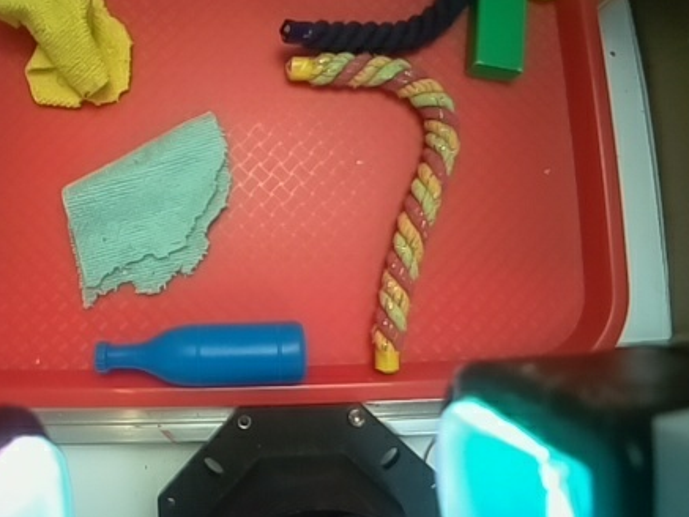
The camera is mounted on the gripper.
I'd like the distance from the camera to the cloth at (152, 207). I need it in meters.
0.276
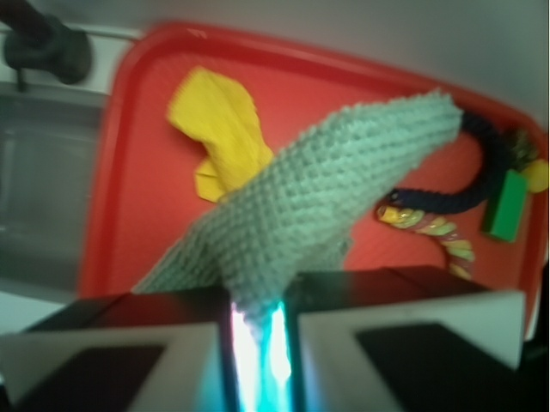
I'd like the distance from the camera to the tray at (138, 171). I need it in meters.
0.220
